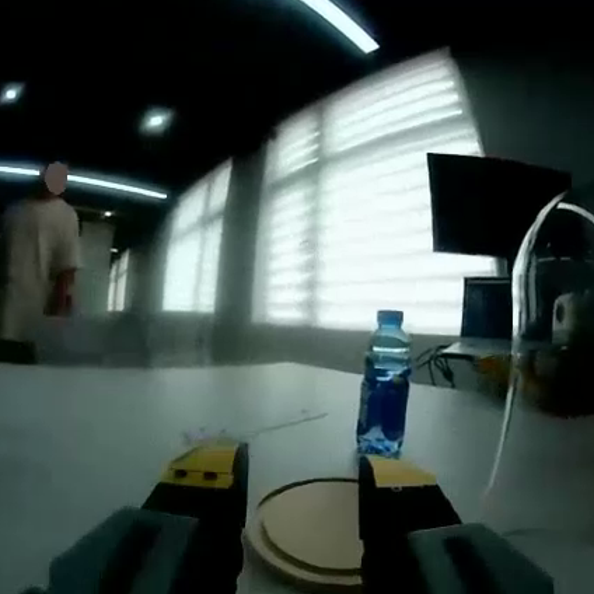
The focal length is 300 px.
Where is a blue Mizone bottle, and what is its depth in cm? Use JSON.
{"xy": [380, 419], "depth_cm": 39.4}
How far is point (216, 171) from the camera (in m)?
3.301
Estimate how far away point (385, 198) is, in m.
1.593
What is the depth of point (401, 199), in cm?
152.0
